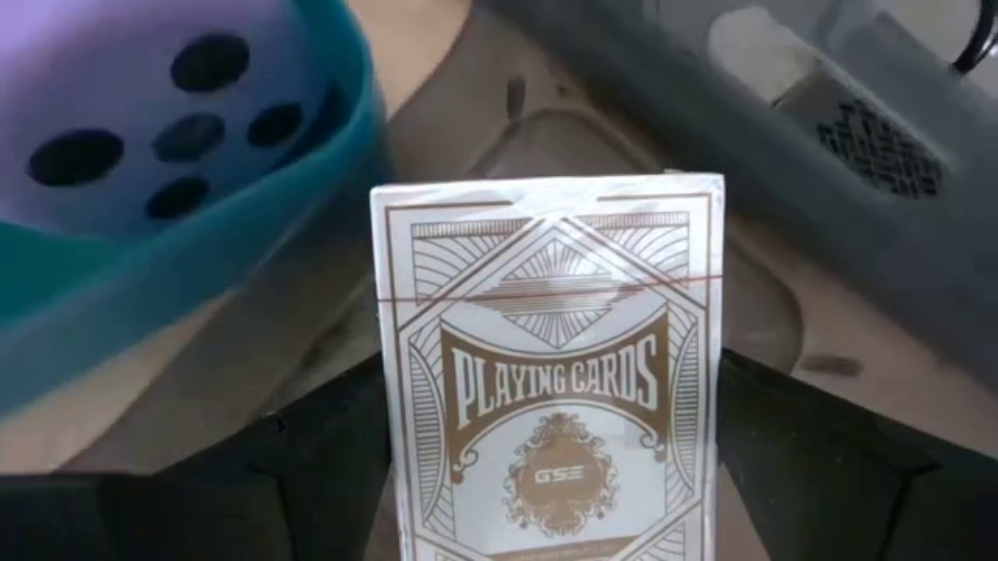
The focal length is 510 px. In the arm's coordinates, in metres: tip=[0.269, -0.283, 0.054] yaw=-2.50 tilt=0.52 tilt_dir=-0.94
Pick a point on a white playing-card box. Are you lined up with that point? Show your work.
White playing-card box: pixel (545, 374)
Going straight down, the gripper lands at: (550, 369)
Error right in the picture ≈ -0.003 m
Error up in the picture ≈ 0.000 m
Picture right, in the arm's axes = (cos(yaw), sin(yaw)) = (cos(-2.50), sin(-2.50)) = (-0.801, -0.598)
Picture up, in the arm's axes = (-sin(yaw), cos(yaw)) = (0.598, -0.801)
Move = error right * picture right + error up * picture up = -0.003 * (-0.801, -0.598) + 0.000 * (0.598, -0.801) = (0.002, 0.002) m
Target = tip + move = (0.269, -0.283) + (0.002, 0.002) = (0.271, -0.281) m
Length of the move = sqrt(0.002^2 + 0.002^2) = 0.003 m
Lined up (within 0.02 m)? 0.003 < 0.02, so yes
